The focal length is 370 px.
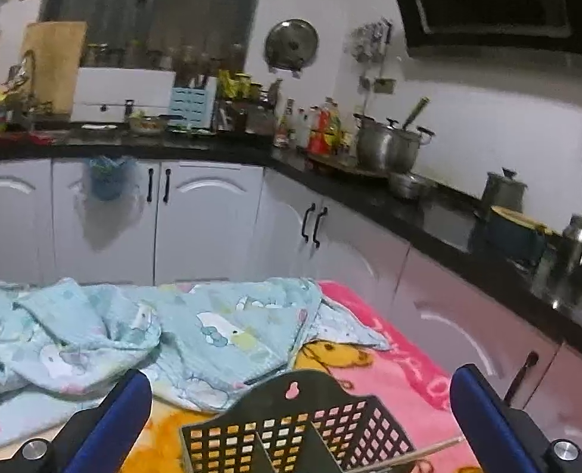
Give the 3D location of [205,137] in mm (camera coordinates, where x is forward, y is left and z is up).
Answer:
(1610, 387, 455)

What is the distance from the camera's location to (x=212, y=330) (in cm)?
50.3

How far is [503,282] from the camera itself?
0.532m

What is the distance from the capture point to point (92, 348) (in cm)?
38.1

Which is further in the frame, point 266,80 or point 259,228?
point 266,80

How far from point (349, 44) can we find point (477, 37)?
93.0 centimetres

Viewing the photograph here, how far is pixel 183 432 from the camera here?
23.0 cm

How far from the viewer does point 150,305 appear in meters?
0.520

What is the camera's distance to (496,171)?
1.118 metres

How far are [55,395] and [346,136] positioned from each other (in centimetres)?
164.4

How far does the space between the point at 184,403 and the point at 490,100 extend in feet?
4.337

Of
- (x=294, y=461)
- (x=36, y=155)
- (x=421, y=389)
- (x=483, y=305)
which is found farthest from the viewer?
(x=36, y=155)

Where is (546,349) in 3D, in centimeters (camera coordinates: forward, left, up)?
(46.0, -40.8, -16.9)

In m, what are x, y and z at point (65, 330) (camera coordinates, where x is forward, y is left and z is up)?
(0.400, 0.294, -0.115)

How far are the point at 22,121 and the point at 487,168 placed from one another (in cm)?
190.9

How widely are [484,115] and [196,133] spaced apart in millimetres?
1249

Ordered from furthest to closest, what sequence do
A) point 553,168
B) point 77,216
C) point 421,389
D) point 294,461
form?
point 77,216 → point 553,168 → point 421,389 → point 294,461

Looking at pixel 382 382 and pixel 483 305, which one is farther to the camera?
pixel 483 305

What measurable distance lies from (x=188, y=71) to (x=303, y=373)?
1800 millimetres

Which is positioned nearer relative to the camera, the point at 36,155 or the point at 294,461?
the point at 294,461

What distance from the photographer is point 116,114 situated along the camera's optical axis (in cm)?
158.2

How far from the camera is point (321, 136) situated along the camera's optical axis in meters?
1.633

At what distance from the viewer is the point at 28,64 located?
43.59 inches
